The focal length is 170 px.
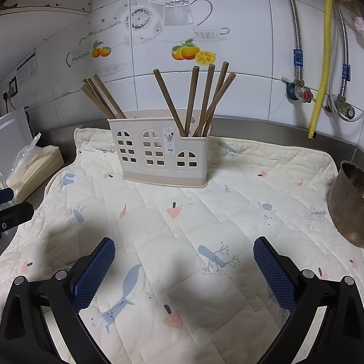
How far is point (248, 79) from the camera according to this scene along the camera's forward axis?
0.32m

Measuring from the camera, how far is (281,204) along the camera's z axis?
0.29 meters

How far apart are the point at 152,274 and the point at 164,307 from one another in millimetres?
49

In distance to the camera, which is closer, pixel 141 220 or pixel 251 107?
pixel 141 220

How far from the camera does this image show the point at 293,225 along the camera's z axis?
248mm

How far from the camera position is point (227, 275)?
19.2cm

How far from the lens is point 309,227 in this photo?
9.32 inches

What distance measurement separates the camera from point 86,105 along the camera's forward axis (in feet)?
1.41

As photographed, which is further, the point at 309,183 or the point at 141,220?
the point at 309,183

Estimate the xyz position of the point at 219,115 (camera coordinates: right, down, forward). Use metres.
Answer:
(0.089, -0.157, 0.383)

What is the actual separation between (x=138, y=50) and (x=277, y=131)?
0.39 metres

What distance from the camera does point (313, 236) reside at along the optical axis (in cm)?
22.1

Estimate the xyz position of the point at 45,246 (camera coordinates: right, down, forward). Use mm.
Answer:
(-247, 113, 223)

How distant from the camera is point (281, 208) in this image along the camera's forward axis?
0.28 m

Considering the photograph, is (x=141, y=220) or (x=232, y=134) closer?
(x=141, y=220)

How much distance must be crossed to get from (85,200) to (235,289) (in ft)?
1.05

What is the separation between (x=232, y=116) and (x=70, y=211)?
418mm

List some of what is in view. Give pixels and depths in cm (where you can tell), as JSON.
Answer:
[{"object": "metal bowl", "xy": [360, 204]}, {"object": "yellow hose", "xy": [325, 63]}, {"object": "cream utensil holder", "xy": [159, 154], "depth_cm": 31.6}, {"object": "quilted mat", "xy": [183, 224], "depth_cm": 27.0}]
